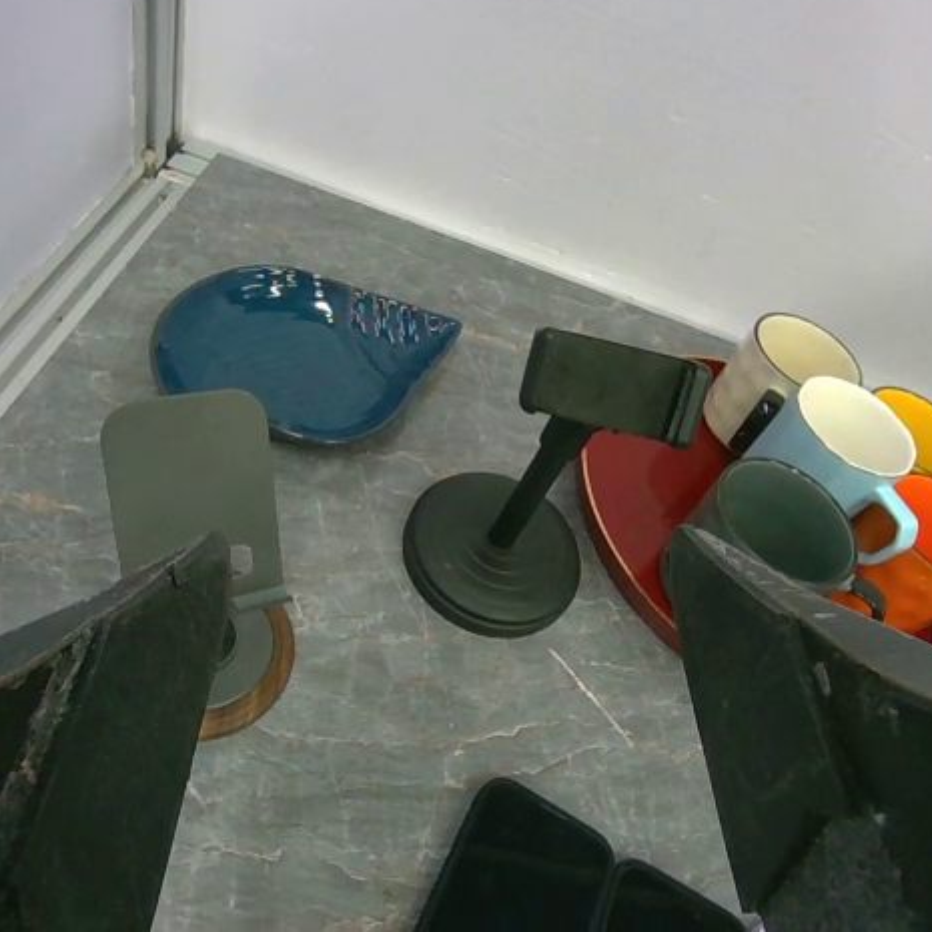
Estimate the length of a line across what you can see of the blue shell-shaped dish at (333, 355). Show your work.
Real span: about 16.7 cm
Opposite edges: (163, 313), (414, 391)
Span in pixels = sqrt((414 - 163)^2 + (391 - 313)^2) = 263 px
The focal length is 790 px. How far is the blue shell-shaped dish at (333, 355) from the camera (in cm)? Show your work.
Distance = focal length * real span / span in pixels = 790 * 16.7 / 263 = 50.2 cm
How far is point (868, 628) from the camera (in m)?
0.096
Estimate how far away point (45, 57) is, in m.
0.516
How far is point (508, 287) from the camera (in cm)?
67.3
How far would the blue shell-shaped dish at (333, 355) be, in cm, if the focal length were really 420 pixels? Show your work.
Distance = focal length * real span / span in pixels = 420 * 16.7 / 263 = 26.7 cm
